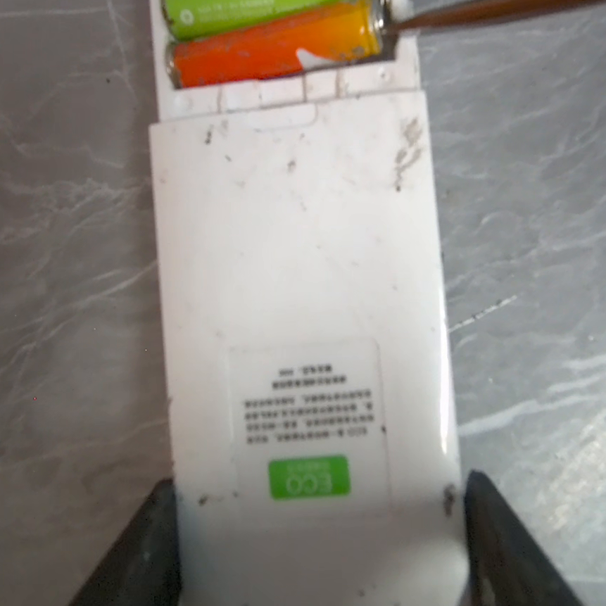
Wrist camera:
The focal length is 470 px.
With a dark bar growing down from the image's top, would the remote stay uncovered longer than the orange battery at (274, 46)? Yes
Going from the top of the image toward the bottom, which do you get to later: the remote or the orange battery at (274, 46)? The remote
